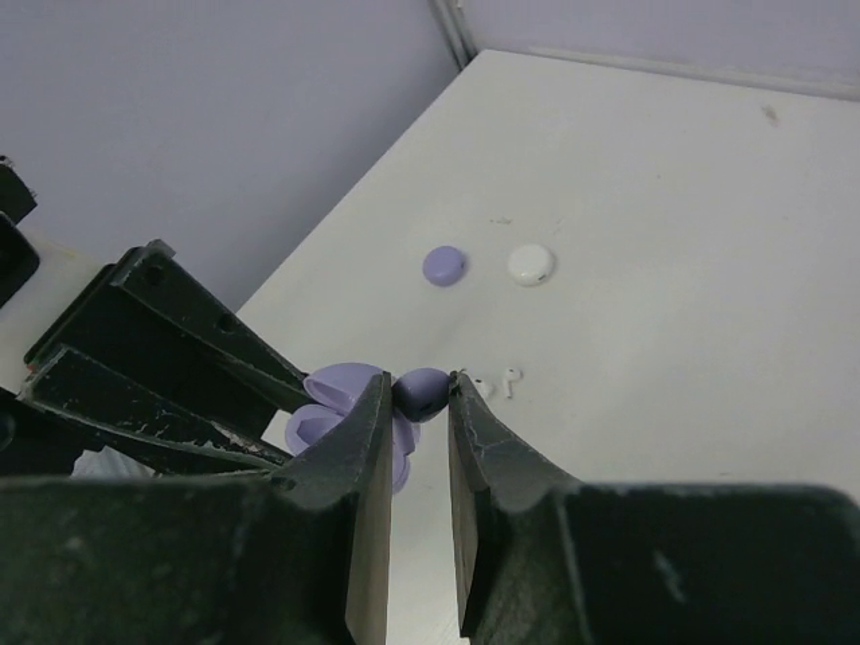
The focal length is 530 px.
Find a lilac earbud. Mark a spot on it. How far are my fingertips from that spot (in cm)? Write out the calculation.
Where the fingertips would meet: pixel (423, 383), depth ≈ 14.9 cm
Lilac earbud: pixel (419, 393), depth ≈ 13.9 cm
Forward = object depth − fingertip depth = 13.9 − 14.9 = -1.0 cm
Right of the fingertips ≈ -0.1 cm
Down from the fingertips ≈ 0.1 cm
Distance = √(forward² + right² + down²) = √((-1.0)² + (-0.1)² + 0.1²) = 1.0 cm
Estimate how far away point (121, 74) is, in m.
0.576
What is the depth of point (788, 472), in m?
0.379
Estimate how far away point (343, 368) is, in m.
0.190
